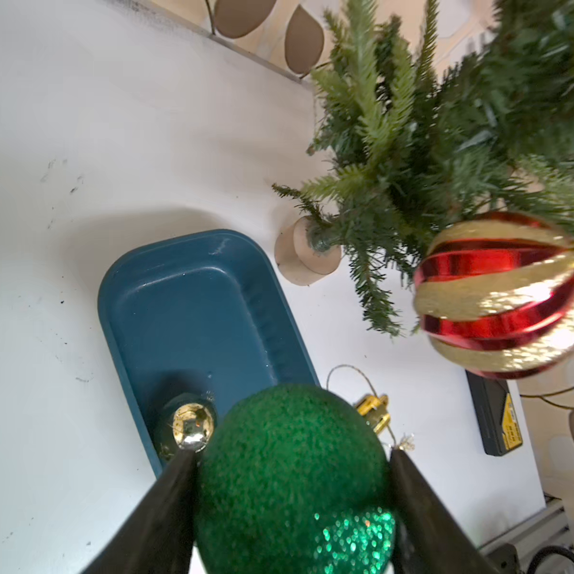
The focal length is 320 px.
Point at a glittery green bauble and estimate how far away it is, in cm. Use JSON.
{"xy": [294, 513], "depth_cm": 6.9}
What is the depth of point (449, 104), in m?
0.198
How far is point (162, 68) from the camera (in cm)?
41.4
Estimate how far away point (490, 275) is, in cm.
13.5
